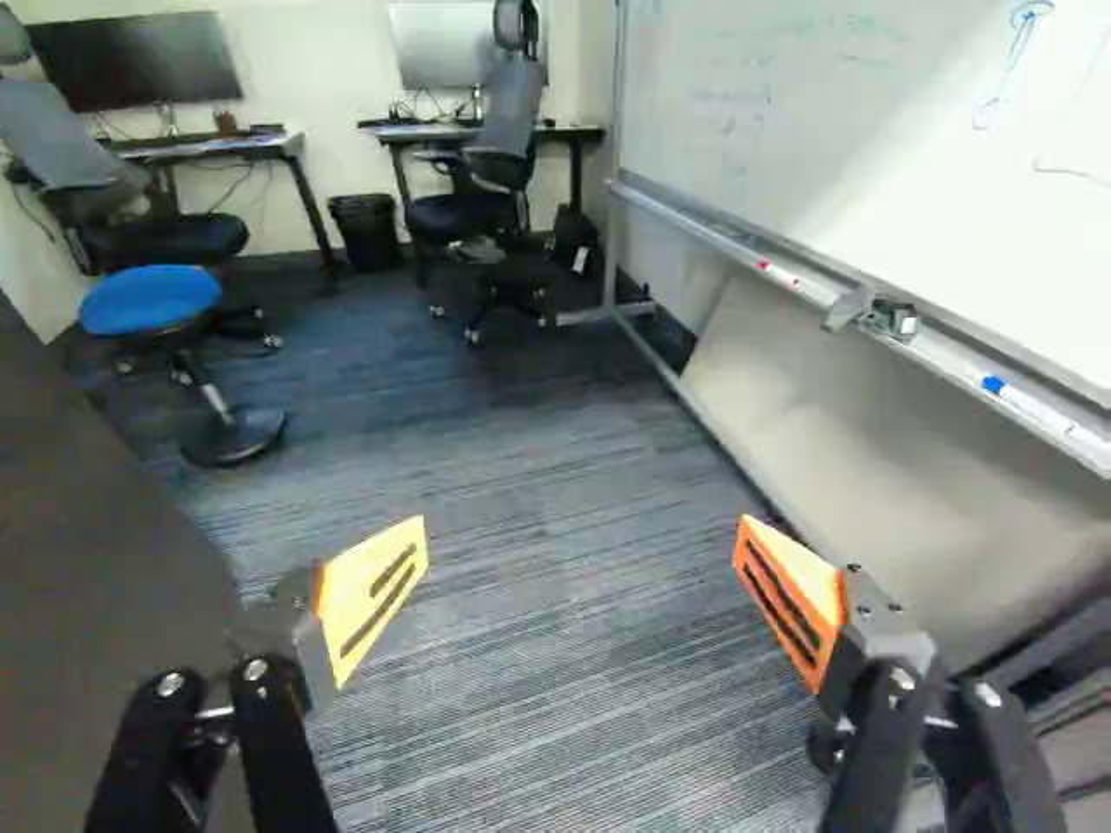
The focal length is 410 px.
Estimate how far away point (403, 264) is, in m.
2.835
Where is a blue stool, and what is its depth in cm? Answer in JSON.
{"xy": [151, 301], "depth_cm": 107.3}
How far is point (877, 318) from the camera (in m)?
0.754
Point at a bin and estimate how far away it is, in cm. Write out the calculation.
Position in the image: (363, 231)
Edge pixels: (342, 236), (394, 229)
Span in pixels = √((394 - 342)² + (236 - 229)²) = 52 px
True span ≈ 31.3 cm
Depth = focal length × true span / span in pixels = 410 × 31.3 / 52 = 246.8 cm
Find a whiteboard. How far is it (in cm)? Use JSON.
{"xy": [853, 139], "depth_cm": 75.7}
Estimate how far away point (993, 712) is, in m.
0.091
